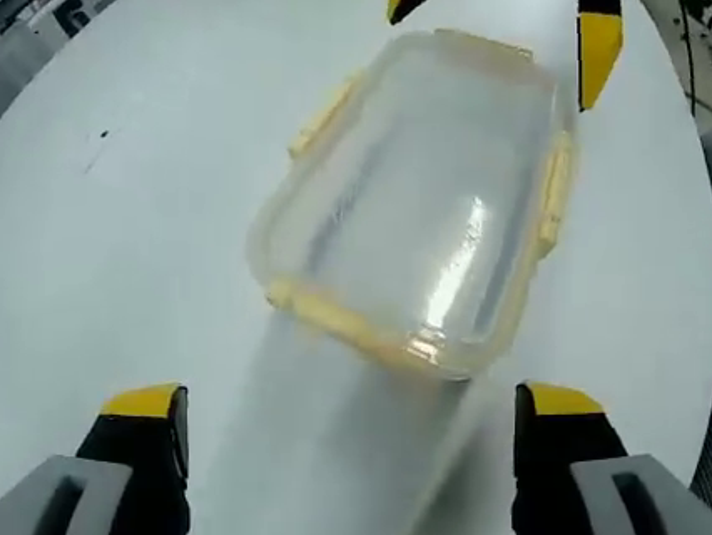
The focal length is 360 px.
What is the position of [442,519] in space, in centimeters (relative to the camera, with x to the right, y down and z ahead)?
(4.2, 13.0, 14.4)

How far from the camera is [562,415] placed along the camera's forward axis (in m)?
0.080

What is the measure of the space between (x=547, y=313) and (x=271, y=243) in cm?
17.0

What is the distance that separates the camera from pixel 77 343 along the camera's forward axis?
211 millimetres

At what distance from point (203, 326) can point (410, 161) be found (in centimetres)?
17.2

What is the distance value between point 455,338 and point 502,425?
0.177 ft

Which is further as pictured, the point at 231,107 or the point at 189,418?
the point at 231,107

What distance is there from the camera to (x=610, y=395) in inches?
5.96

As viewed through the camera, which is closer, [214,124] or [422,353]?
[422,353]

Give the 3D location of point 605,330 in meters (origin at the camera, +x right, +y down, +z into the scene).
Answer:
(0.143, 0.041, 0.166)

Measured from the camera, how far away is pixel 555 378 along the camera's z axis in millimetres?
163

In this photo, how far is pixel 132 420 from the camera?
0.240 ft

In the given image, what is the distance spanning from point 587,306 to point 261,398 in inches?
7.51

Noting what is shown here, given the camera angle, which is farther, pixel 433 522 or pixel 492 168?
pixel 492 168

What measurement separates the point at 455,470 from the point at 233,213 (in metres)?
0.209

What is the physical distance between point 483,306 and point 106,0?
3.069 metres

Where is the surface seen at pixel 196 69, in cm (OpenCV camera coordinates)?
(-18.3, -21.5, 32.3)

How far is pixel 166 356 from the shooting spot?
7.82 inches

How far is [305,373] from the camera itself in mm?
185

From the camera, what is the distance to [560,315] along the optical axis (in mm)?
175

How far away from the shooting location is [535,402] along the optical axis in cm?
8.8

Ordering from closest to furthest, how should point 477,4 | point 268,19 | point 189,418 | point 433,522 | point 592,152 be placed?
point 433,522, point 189,418, point 592,152, point 477,4, point 268,19

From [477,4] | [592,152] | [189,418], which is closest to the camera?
[189,418]
